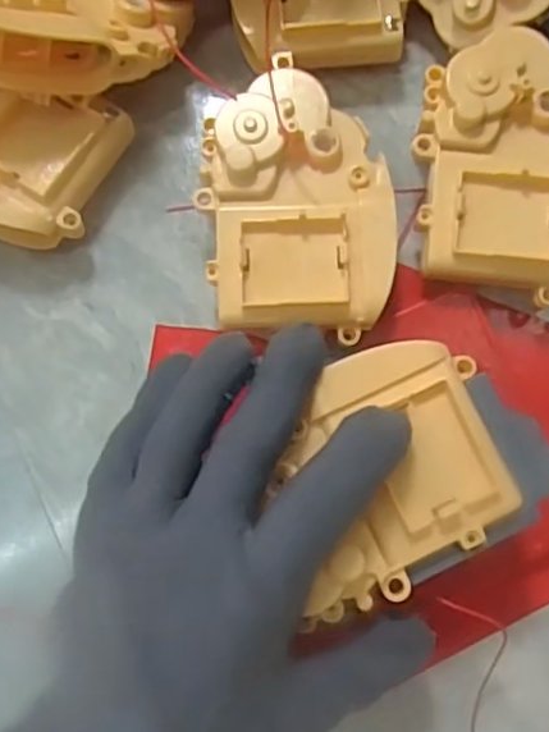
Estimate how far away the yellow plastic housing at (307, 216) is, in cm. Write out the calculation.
Edge pixels: (284, 52), (284, 326)
Actual size ~ 10.8 cm
Apparent size = 326 - 52 = 274 px
Focal length ~ 730 px
Depth = focal length * actual size / apparent size = 730 * 10.8 / 274 = 28.8 cm
